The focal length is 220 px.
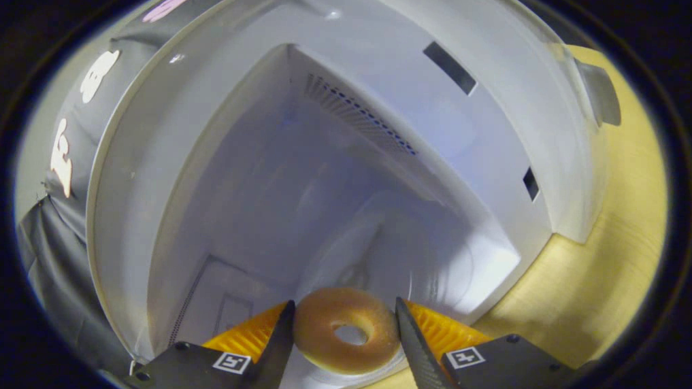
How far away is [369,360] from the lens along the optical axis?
86 mm

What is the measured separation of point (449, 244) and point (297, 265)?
20.5 cm

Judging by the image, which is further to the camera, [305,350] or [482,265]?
[482,265]

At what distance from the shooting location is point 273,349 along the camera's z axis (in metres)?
0.07

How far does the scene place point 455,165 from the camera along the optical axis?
7.4cm

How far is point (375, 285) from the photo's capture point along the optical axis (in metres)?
0.19

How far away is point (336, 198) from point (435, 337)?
0.732 feet

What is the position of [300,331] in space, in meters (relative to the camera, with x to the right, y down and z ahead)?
(-0.026, 0.089, 0.100)

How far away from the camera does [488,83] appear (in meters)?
0.06

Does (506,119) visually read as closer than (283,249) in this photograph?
Yes

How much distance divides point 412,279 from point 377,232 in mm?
84

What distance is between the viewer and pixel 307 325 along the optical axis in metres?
0.10

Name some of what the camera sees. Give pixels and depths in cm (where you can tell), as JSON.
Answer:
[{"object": "open microwave", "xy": [341, 165]}, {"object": "ring-shaped doughnut", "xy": [346, 330]}, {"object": "pale turntable plate", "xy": [409, 260], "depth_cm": 18.3}]

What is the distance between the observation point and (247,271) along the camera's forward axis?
246mm

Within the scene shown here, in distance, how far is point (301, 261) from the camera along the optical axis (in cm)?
28.2

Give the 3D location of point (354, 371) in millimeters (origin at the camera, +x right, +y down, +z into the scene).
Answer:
(5, 108, 81)

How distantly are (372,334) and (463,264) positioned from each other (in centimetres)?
9.1

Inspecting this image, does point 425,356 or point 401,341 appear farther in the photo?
point 401,341
